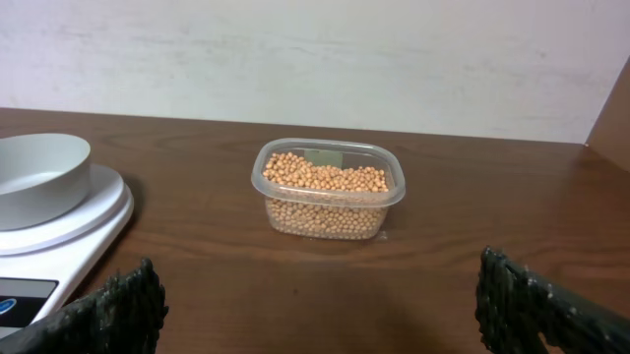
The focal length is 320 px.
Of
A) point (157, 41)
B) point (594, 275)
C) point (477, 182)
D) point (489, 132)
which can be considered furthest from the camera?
point (489, 132)

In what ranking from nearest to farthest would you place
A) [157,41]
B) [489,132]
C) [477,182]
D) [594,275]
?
[594,275] < [477,182] < [157,41] < [489,132]

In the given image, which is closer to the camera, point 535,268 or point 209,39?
point 535,268

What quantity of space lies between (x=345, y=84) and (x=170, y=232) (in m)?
0.39

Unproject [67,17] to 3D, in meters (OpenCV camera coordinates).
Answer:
(-0.399, -0.259, 0.516)

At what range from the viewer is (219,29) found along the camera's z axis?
0.53 m

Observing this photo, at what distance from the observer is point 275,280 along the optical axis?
0.30m

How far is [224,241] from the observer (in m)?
0.34

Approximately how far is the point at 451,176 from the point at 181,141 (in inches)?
17.32

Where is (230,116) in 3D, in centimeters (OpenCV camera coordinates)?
(-15.5, -11.3, 61.2)

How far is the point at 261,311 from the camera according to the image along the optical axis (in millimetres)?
273

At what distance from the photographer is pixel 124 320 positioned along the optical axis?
7.4 centimetres

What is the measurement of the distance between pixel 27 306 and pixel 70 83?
0.48 m

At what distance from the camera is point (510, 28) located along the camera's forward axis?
528 millimetres

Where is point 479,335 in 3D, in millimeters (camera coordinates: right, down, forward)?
(141, 135, 265)

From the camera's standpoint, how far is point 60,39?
533 mm

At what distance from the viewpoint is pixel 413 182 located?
1.533ft

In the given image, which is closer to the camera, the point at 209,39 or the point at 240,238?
the point at 240,238

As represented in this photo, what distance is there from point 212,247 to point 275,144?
5.43 inches

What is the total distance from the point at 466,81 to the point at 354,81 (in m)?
0.20

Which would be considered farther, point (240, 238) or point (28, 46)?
point (28, 46)

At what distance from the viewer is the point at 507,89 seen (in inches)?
22.90

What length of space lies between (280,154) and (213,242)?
0.12 metres
